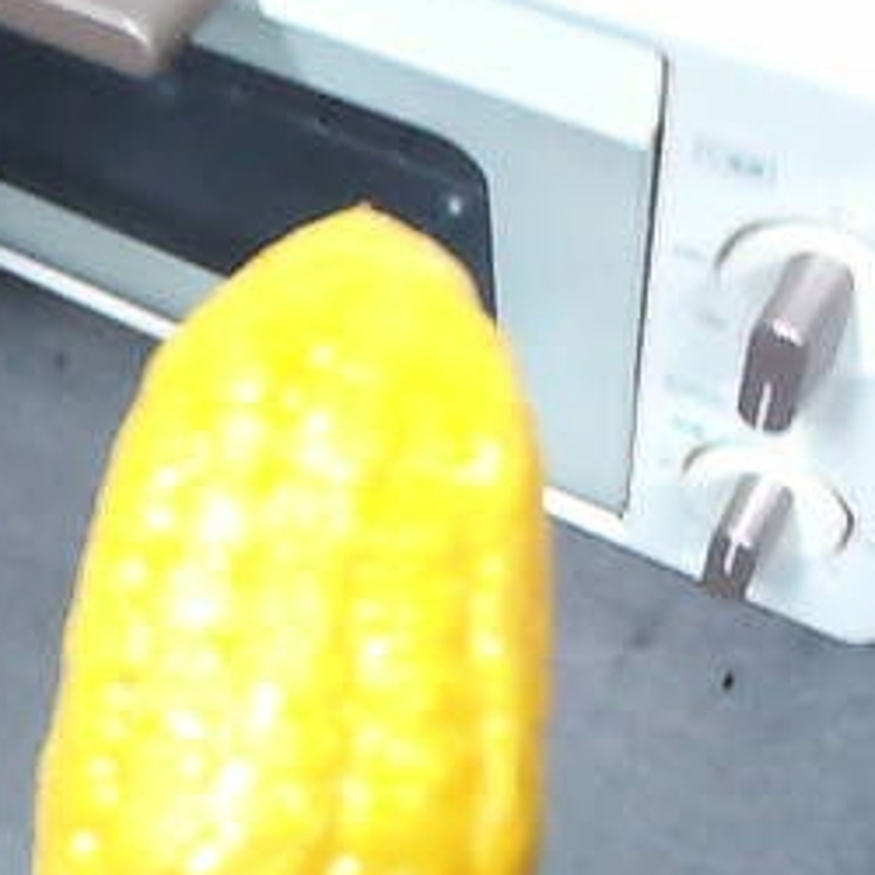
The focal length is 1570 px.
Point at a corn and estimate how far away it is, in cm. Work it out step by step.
Pixel: (288, 778)
Endpoints: (35, 843), (531, 872)
Size in pixels = √((531 − 35)² + (872 − 843)²) = 497 px
True size ≈ 3.2 cm
Distance = focal length × true size ÷ size in pixels = 1570 × 3.2 ÷ 497 = 10.1 cm
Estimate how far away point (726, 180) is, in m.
0.259
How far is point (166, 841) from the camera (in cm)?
9.6
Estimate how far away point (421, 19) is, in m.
0.269
